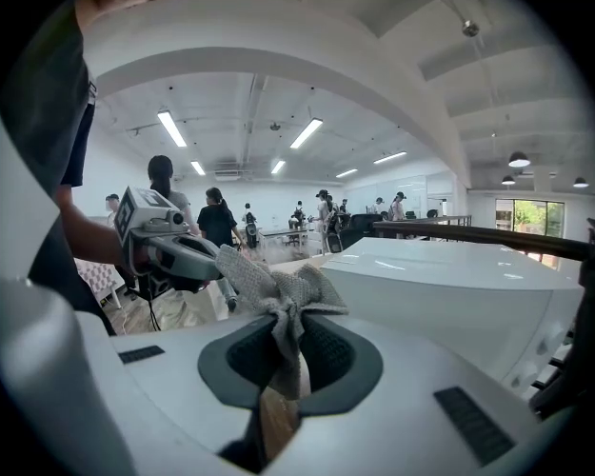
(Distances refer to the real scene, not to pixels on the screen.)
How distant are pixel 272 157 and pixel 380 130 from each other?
357.7 centimetres

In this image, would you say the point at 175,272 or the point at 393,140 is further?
the point at 393,140

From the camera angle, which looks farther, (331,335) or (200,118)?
(200,118)

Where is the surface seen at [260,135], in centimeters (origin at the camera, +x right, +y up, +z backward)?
(-102.0, 281.1, -338.6)

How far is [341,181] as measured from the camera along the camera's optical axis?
5768mm

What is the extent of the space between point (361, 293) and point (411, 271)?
75 mm

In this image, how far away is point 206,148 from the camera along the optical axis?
11.287ft

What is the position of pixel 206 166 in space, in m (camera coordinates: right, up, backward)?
(-3.430, 2.692, -4.523)

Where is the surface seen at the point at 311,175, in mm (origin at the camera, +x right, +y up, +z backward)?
(592, 2586, -5650)

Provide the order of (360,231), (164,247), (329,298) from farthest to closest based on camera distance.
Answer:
(360,231), (164,247), (329,298)

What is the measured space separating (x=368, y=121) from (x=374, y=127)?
335 mm

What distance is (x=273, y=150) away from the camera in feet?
14.026

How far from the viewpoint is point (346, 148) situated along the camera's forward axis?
4.220 m

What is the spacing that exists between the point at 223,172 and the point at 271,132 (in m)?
2.693

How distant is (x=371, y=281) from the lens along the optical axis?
168 mm

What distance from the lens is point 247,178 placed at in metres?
5.233

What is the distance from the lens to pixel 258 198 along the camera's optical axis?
5370mm

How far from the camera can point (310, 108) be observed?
8.113ft

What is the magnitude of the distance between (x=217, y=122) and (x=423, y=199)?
6.199m

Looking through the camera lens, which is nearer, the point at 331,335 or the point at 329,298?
the point at 331,335

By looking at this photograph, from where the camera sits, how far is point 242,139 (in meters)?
3.427

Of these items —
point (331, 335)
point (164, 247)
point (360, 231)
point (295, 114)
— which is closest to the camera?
point (331, 335)

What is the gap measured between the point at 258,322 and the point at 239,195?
585.0cm
